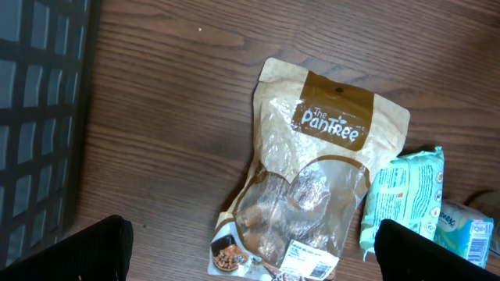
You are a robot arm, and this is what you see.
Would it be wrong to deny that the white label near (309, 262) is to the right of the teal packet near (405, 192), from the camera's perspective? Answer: no
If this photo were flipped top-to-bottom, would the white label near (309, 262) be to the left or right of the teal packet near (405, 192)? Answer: left
